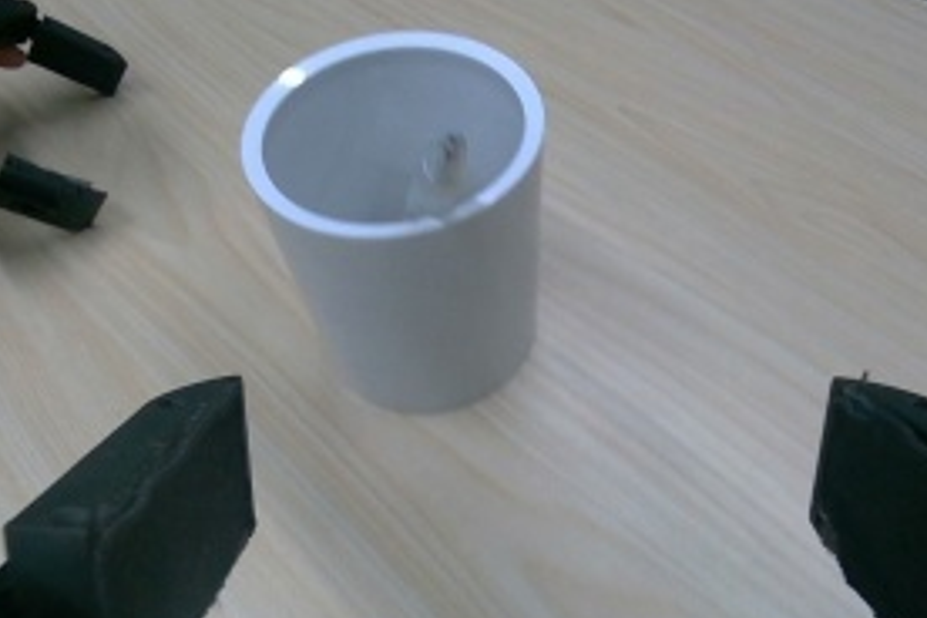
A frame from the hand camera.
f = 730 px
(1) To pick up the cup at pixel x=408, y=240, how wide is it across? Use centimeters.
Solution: roughly 7.6 centimeters
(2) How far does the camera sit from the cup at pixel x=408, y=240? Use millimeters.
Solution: Roughly 185 millimeters from the viewpoint.
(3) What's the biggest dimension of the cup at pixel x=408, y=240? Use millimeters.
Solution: That's around 124 millimeters.
